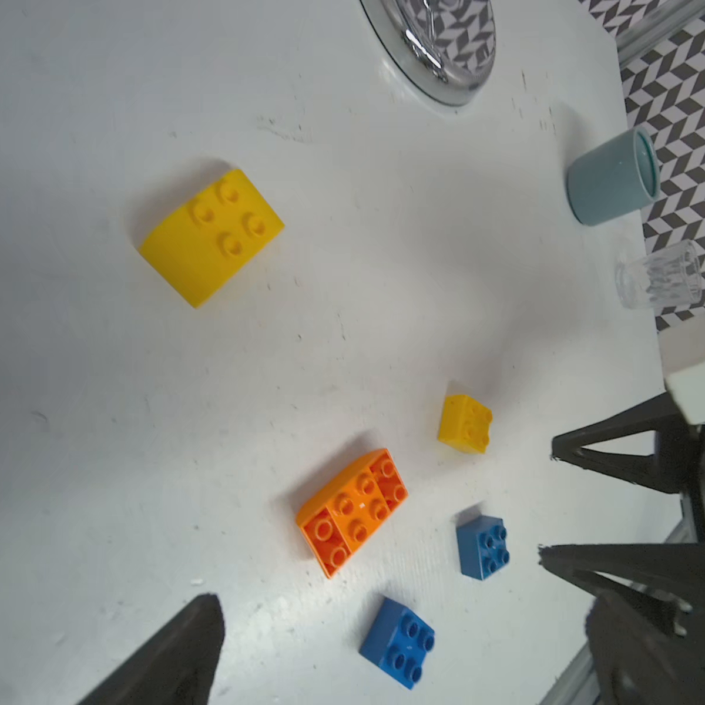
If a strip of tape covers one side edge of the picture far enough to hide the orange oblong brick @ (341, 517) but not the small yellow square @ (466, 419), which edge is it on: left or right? left
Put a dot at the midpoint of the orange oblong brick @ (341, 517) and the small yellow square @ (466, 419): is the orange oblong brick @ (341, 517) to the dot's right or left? left
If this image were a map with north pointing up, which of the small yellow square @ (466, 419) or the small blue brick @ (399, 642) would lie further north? the small yellow square
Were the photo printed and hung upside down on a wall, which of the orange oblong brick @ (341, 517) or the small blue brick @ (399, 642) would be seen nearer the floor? the orange oblong brick
